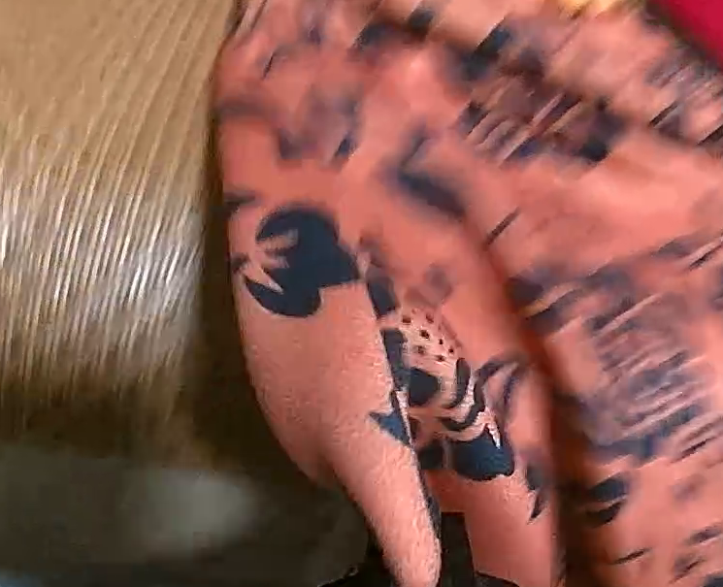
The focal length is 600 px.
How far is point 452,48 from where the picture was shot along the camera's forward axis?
0.760 ft

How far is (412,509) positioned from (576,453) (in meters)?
0.083

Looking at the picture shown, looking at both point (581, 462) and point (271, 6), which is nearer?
point (581, 462)

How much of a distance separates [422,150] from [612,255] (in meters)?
0.082

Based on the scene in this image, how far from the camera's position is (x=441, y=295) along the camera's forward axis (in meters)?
0.176

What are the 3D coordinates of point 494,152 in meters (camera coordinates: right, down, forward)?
(0.048, -0.053, 0.216)

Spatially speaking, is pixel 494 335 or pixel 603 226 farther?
pixel 603 226

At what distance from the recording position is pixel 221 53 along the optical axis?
195mm

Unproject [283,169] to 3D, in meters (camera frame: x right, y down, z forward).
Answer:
(-0.021, -0.034, 0.160)

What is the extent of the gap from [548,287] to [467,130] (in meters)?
0.068

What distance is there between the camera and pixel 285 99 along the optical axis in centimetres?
18.9

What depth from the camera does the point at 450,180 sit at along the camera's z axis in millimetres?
202

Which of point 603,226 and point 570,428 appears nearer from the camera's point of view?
point 570,428

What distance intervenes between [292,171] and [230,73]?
2.09 inches

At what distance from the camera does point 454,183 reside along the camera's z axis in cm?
20.1

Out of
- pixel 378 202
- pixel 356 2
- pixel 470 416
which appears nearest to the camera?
pixel 470 416

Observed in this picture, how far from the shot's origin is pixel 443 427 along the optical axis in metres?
0.146

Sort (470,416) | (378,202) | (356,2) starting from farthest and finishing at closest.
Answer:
(356,2) > (378,202) > (470,416)

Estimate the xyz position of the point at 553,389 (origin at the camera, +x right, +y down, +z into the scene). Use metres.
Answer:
(0.058, 0.029, 0.174)

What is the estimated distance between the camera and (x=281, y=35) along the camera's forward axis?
0.692 ft

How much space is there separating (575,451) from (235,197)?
12.0 cm

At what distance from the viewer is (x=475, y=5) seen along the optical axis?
9.43 inches

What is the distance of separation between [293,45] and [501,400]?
147 millimetres
